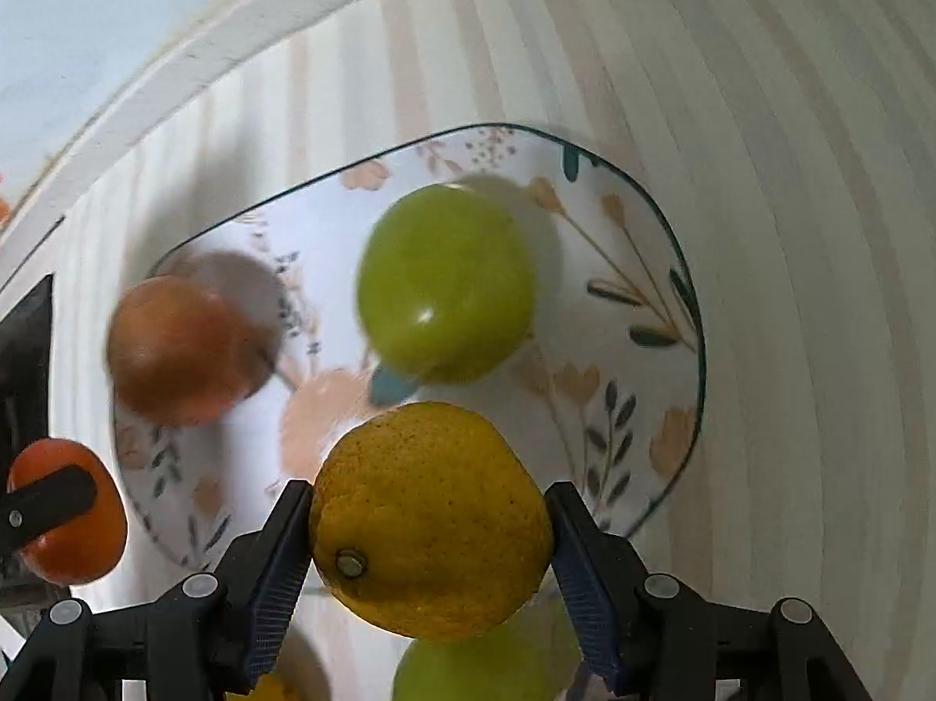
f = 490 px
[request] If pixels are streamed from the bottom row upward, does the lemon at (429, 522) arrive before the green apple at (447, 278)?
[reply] yes
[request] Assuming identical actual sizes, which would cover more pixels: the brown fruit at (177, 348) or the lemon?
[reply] the lemon
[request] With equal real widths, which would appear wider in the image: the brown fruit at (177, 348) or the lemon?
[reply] the lemon
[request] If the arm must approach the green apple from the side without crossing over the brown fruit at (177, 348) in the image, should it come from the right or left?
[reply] right
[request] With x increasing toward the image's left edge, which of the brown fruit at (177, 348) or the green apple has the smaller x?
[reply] the green apple
